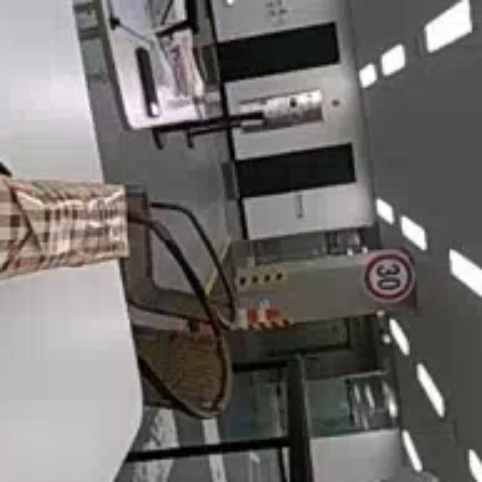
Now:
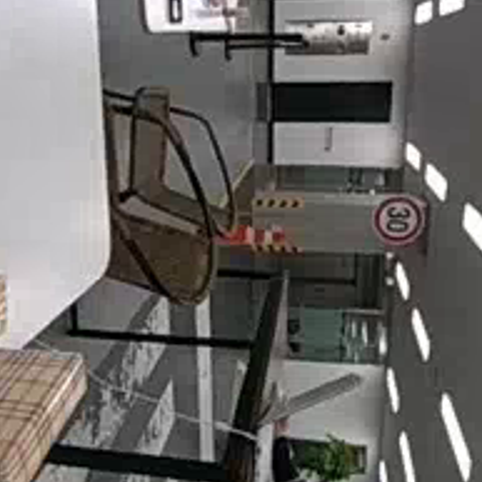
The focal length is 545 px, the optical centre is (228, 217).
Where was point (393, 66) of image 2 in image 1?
[349, 128]
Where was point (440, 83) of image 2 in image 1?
[398, 138]
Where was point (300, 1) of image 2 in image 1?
[249, 81]
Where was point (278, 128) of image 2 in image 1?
[248, 204]
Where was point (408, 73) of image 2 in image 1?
[364, 133]
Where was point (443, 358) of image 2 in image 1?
[456, 409]
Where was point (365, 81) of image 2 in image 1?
[325, 146]
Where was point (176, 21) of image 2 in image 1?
[154, 114]
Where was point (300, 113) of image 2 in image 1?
[268, 186]
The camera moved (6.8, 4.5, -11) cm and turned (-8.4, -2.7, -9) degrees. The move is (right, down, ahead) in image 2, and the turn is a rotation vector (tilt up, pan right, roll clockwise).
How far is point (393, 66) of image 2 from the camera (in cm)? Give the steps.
In image 1: (349, 128)
Lens distortion: small
With the camera's turn undone = (349, 128) rotated by (8.4, 2.7, 9) degrees = (400, 65)
Parallax in x = 400 - 393 = 7 px, too small to triangulate
Estimated depth: about 987.2 cm
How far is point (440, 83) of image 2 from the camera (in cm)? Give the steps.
In image 1: (398, 138)
Lens distortion: small
With the camera's turn undone = (398, 138) rotated by (8.4, 2.7, 9) degrees = (449, 84)
Parallax in x = 449 - 440 = 9 px, too small to triangulate
Estimated depth: about 740.8 cm
